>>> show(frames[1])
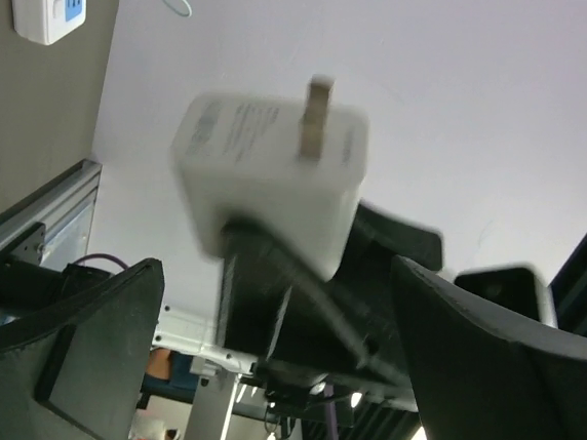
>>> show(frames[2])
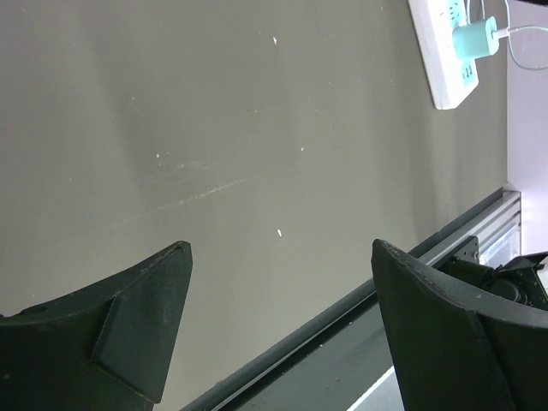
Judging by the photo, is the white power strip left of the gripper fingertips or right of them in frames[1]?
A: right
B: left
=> B
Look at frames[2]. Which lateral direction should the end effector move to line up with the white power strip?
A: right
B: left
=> A
